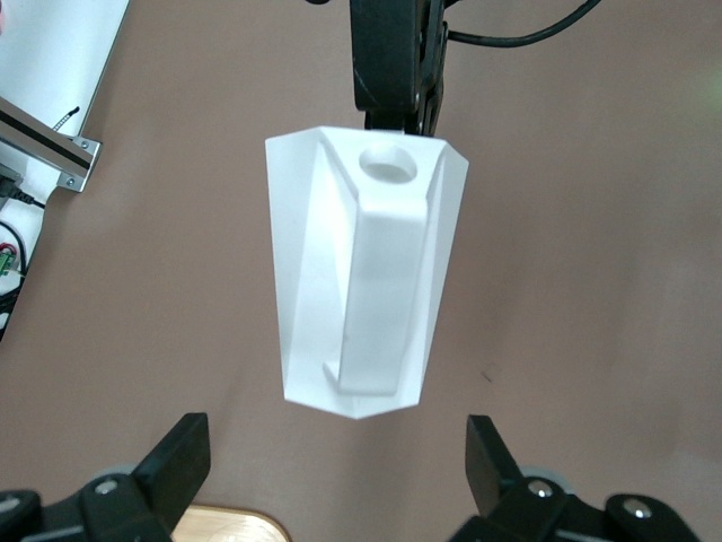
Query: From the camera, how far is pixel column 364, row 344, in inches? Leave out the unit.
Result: 5.8
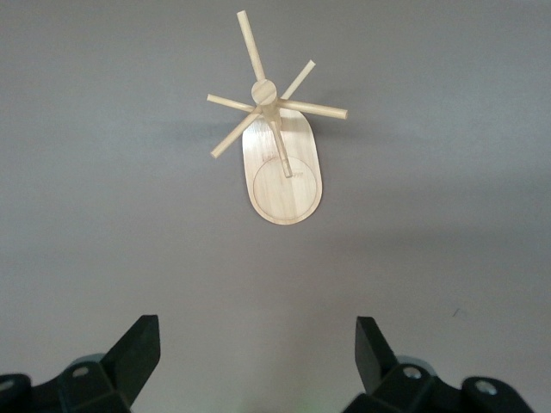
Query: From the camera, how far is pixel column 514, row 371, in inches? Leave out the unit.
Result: 26.7
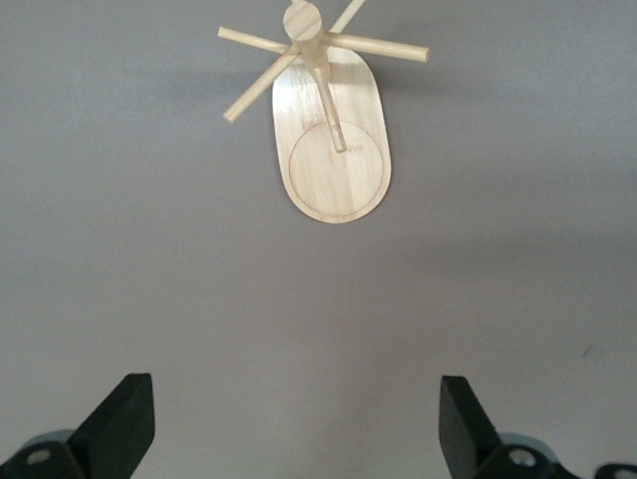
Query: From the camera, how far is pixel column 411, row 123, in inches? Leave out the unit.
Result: 23.6
